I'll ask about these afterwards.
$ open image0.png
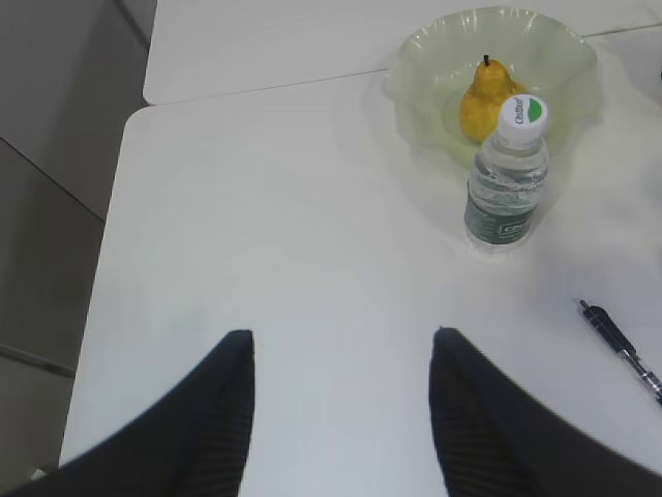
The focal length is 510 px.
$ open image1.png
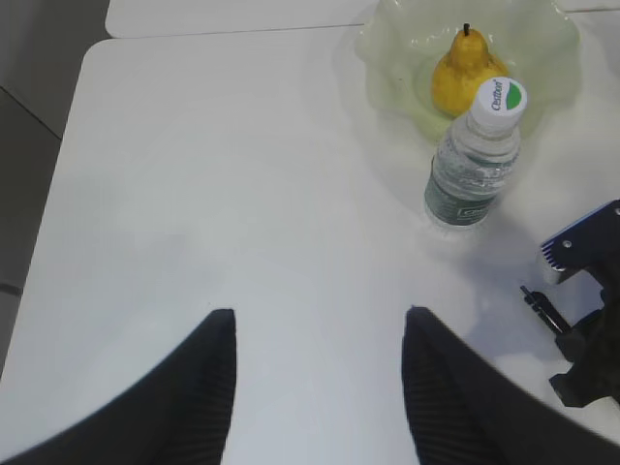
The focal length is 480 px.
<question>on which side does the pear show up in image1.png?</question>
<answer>Right.</answer>
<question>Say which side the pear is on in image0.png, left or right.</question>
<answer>Right.</answer>
